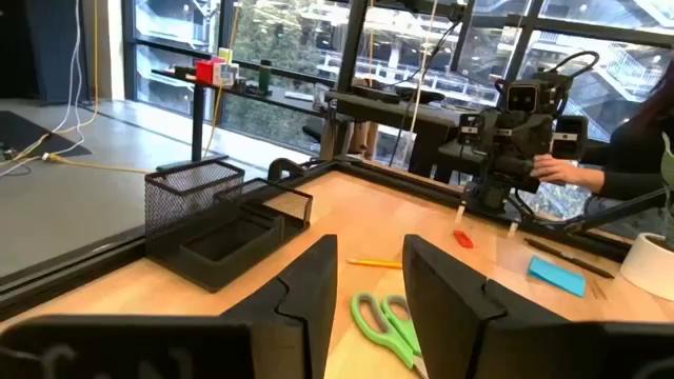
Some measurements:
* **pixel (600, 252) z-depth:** 63.2 cm.
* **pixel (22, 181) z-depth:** 211.8 cm.
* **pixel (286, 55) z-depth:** 316.5 cm.
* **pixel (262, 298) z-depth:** 6.5 cm.
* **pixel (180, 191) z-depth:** 35.5 cm.
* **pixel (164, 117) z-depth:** 393.2 cm.
